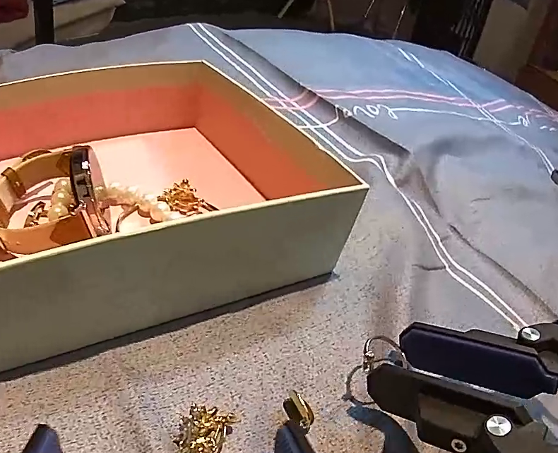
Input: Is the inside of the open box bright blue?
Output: No, the inside of the box is pink.
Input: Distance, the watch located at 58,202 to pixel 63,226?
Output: 2.6 centimetres
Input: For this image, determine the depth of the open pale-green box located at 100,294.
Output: 12.5 centimetres
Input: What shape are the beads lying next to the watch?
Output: They are round, like little balls.
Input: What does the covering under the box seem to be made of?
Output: It seems to be made of fabric, with soft folds and wrinkles.
